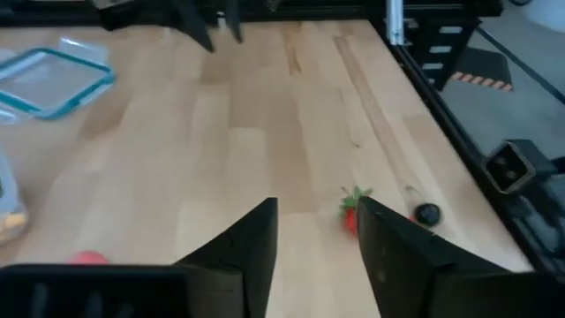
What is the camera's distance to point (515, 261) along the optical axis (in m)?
0.270

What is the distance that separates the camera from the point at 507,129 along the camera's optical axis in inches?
65.17

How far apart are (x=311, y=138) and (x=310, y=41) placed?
10.01 inches

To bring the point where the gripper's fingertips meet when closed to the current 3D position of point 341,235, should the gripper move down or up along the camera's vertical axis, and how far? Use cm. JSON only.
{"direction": "down", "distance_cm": 5.3}

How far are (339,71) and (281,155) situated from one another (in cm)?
20.7

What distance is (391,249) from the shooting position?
0.071 meters

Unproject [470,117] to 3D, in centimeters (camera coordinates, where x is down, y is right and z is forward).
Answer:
(-26.5, 111.9, 170.8)

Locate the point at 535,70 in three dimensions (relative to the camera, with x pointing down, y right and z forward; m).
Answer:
(-0.679, 1.854, 2.096)

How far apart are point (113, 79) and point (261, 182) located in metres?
0.295

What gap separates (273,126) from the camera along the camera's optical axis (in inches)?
14.81

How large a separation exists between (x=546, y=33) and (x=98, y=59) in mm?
3466

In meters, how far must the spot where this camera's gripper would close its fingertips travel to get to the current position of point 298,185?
0.207

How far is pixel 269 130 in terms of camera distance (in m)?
0.371

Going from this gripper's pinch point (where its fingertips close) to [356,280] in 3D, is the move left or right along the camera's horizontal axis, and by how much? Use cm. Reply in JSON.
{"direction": "right", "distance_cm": 5.3}

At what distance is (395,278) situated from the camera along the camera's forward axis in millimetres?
69

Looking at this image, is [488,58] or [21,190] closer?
[21,190]

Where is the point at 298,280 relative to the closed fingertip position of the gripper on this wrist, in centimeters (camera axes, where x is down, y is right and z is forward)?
(8.5, 0.2, 14.1)

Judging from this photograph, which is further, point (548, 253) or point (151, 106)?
point (151, 106)

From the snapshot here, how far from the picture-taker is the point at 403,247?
6.8 centimetres

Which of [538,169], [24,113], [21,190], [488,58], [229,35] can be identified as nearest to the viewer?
[538,169]

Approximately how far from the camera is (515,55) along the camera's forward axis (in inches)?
87.93

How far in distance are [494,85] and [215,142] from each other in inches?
88.82

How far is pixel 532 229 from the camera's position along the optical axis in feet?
0.940

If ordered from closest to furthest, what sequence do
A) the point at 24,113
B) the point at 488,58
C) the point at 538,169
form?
the point at 538,169
the point at 24,113
the point at 488,58

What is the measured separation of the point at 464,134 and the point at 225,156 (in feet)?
1.014

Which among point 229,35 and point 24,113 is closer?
point 24,113

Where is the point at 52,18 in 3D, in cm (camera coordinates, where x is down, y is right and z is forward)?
(-26.4, -43.0, 52.3)
